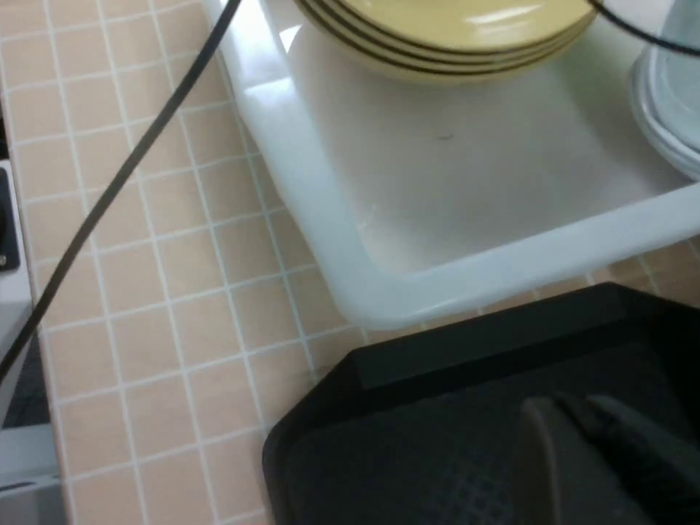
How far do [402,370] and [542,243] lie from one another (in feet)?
0.427

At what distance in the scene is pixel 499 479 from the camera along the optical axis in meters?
0.401

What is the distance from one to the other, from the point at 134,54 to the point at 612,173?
0.368m

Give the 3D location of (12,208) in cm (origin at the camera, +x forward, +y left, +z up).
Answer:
(45.4, 23.4, 3.8)

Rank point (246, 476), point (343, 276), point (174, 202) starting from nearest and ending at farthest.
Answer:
point (343, 276), point (246, 476), point (174, 202)

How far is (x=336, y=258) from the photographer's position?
0.961 ft

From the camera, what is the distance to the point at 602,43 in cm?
53.0

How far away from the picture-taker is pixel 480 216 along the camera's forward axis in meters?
0.468

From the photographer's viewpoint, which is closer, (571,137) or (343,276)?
(343,276)

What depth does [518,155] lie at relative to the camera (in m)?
0.487

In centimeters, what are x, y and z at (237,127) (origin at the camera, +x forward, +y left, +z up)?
(49.0, 8.4, 10.0)

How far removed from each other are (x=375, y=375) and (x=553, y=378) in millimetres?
118

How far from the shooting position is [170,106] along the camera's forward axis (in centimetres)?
48.7

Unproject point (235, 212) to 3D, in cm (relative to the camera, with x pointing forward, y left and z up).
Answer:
(46.3, 8.0, 3.5)

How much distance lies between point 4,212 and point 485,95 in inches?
14.02

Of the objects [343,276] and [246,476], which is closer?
[343,276]

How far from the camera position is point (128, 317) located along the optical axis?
0.431 m

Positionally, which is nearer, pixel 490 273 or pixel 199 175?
pixel 490 273

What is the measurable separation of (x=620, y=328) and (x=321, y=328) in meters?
0.189

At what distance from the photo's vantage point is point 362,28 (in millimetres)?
390

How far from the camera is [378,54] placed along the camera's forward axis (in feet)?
1.338

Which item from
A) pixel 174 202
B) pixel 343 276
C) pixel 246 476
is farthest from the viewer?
pixel 174 202

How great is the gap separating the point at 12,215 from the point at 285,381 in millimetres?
223
